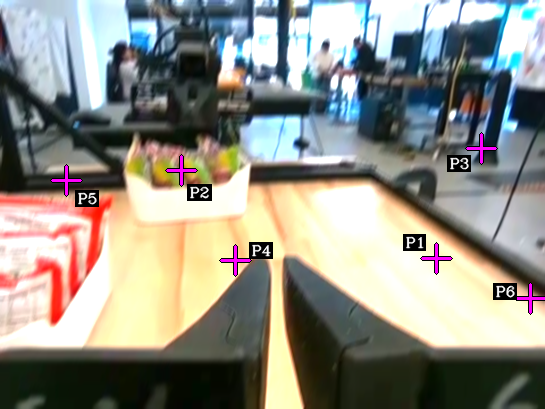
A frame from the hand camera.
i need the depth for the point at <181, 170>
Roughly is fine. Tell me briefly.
It's roughly 55 cm from the lens.
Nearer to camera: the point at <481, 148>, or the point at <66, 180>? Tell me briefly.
The point at <66, 180>, I think.
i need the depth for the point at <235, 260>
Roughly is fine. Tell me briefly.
47 cm or so.
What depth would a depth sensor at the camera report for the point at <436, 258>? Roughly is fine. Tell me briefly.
Around 49 cm.
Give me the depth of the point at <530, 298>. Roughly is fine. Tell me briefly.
Its depth is about 42 cm.
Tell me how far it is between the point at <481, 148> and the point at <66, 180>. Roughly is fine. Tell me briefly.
Straight line: 435 cm.
